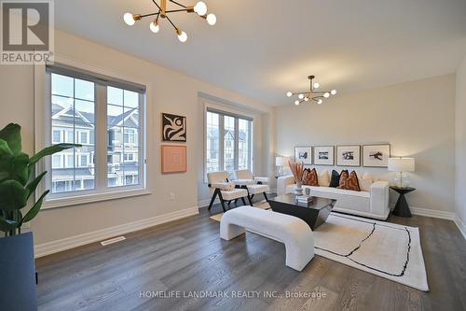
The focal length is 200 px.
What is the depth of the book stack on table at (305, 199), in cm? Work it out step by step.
Endpoints: (295, 198), (312, 200)
Real size ≈ 28.5 cm
Apparent size = sqrt((312 - 295)^2 + (200 - 198)^2) = 17 px
Distance from the camera = focal length * real size / apparent size = 200 * 28.5 / 17 = 335.3 cm
